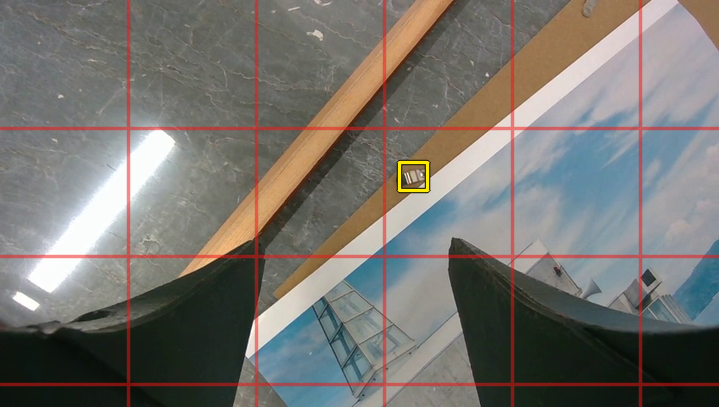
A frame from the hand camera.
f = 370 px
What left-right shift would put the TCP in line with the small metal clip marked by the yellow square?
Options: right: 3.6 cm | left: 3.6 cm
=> right: 3.6 cm
